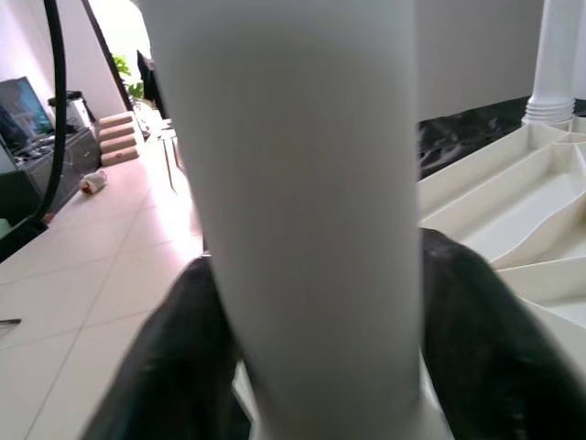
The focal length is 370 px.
is the spot at (408, 293) nearer to camera compared to the spot at (550, 182)
Answer yes or no. yes
the depth at the spot at (375, 367)? about 63 mm
Taking depth into account, what's the distance between the spot at (283, 250) and the spot at (190, 292)? about 22 mm
The spot at (422, 309) from the spot at (550, 182), distance? about 411 mm
i need the depth for the spot at (256, 337) about 63 mm
what is distance between the spot at (408, 293) and the spot at (375, 367) about 14 mm
Give me the range from the camera to the spot at (283, 250). about 56 mm
